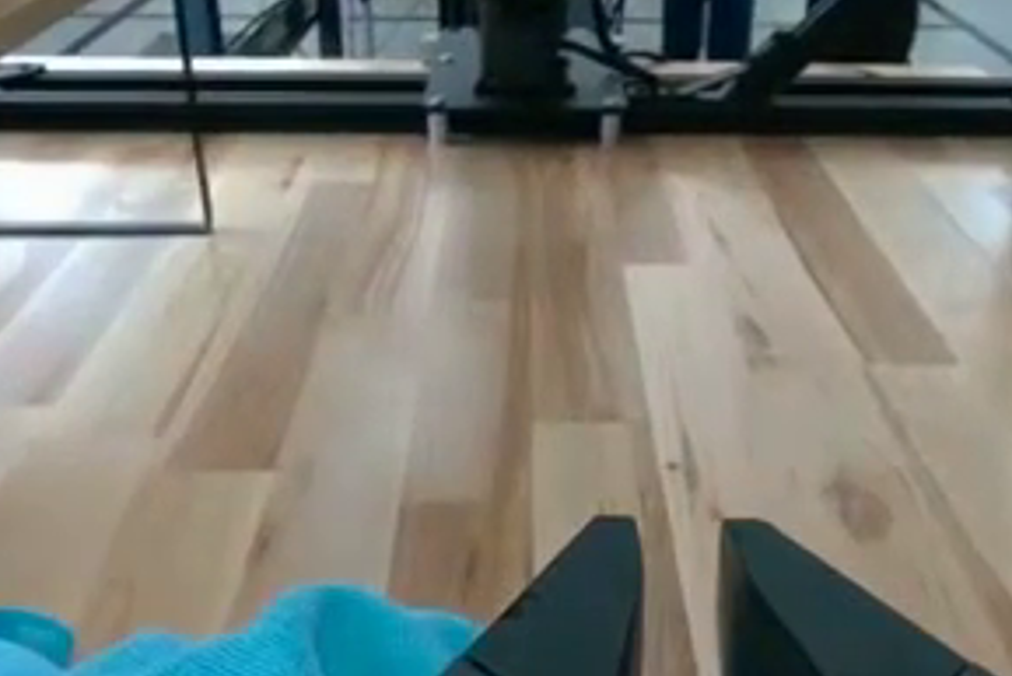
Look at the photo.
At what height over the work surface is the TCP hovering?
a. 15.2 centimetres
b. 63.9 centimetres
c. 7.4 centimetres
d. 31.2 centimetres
a. 15.2 centimetres
